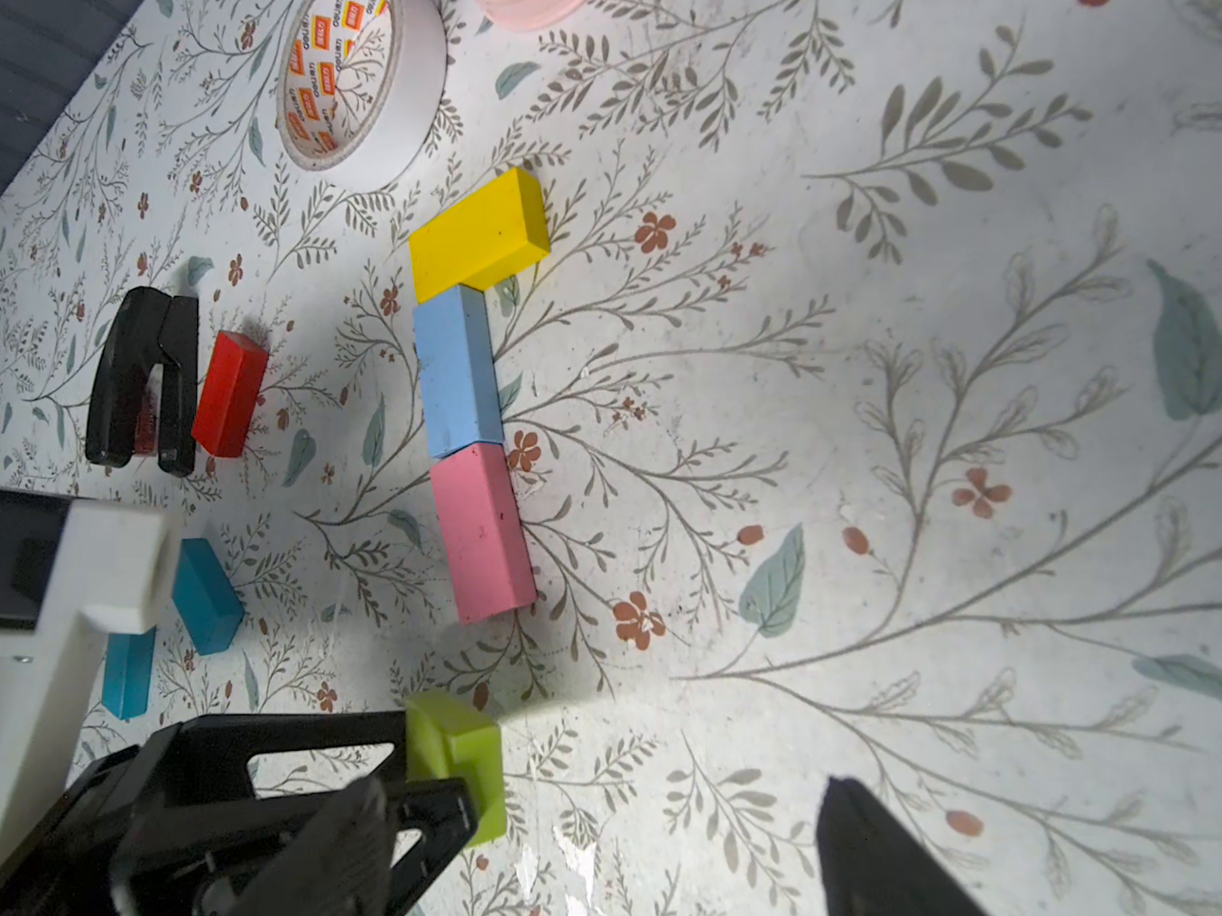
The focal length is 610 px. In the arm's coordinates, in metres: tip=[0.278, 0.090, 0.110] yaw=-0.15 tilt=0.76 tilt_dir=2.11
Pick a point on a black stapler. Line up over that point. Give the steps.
Black stapler: pixel (140, 374)
Where the gripper would land: (790, 677)
Error right in the image ~ -0.364 m
Error up in the image ~ 0.121 m
Image right, in the arm's axes = (cos(yaw), sin(yaw)) = (cos(-0.15), sin(-0.15)) = (0.989, -0.149)
Image up, in the arm's axes = (-sin(yaw), cos(yaw)) = (0.149, 0.989)
Move = error right * image right + error up * image up = -0.364 * (0.989, -0.149) + 0.121 * (0.149, 0.989) = (-0.342, 0.174) m
Goal = tip + move = (0.278, 0.090) + (-0.342, 0.174) = (-0.064, 0.264) m
Distance to move = sqrt((-0.342)**2 + 0.174**2) = 0.384 m
Lined up to begin with (within 0.02 m)? 0.384 >= 0.02, so no
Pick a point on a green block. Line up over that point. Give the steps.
Green block: pixel (460, 761)
Where the gripper would land: (790, 677)
Error right in the image ~ -0.084 m
Error up in the image ~ -0.023 m
Image right, in the arm's axes = (cos(yaw), sin(yaw)) = (cos(-0.15), sin(-0.15)) = (0.989, -0.149)
Image up, in the arm's axes = (-sin(yaw), cos(yaw)) = (0.149, 0.989)
Move = error right * image right + error up * image up = -0.084 * (0.989, -0.149) + (-0.023) * (0.149, 0.989) = (-0.087, -0.010) m
Goal = tip + move = (0.278, 0.090) + (-0.087, -0.010) = (0.191, 0.080) m
Distance to move = sqrt((-0.087)**2 + (-0.010)**2) = 0.088 m
Lined up to begin with (within 0.02 m)? 0.088 >= 0.02, so no
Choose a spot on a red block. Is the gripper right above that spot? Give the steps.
Red block: pixel (229, 393)
Where the gripper would land: (790, 677)
Error right in the image ~ -0.295 m
Error up in the image ~ 0.107 m
Image right, in the arm's axes = (cos(yaw), sin(yaw)) = (cos(-0.15), sin(-0.15)) = (0.989, -0.149)
Image up, in the arm's axes = (-sin(yaw), cos(yaw)) = (0.149, 0.989)
Move = error right * image right + error up * image up = -0.295 * (0.989, -0.149) + 0.107 * (0.149, 0.989) = (-0.276, 0.150) m
Goal = tip + move = (0.278, 0.090) + (-0.276, 0.150) = (0.002, 0.240) m
Distance to move = sqrt((-0.276)**2 + 0.150**2) = 0.314 m
Lined up (within 0.02 m)? 0.314 >= 0.02, so no
